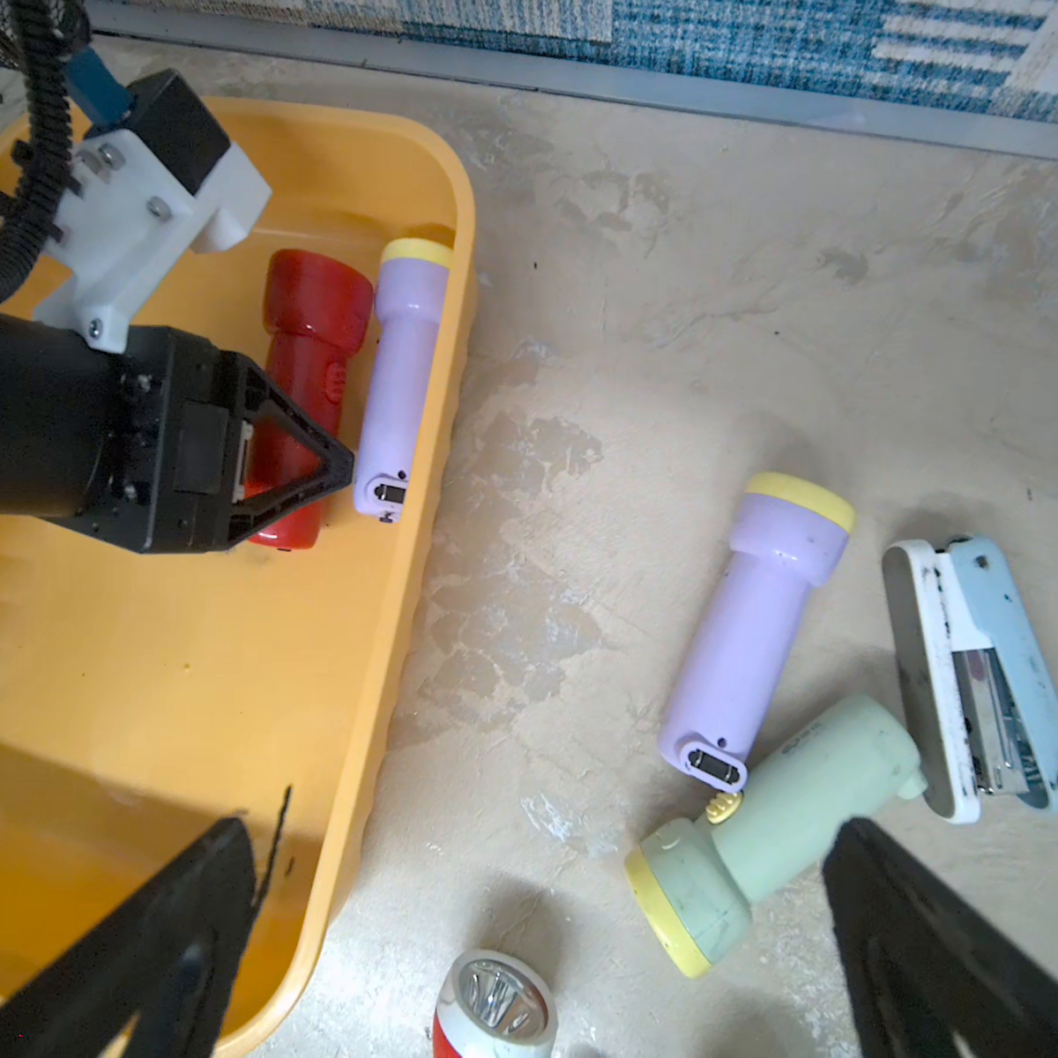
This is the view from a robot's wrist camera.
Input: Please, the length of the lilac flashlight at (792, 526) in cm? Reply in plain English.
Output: Maybe 11.8 centimetres.
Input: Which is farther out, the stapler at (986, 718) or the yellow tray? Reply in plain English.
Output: It would be the yellow tray.
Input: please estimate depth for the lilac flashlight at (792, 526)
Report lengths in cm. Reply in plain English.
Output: About 23.9 centimetres from the camera.
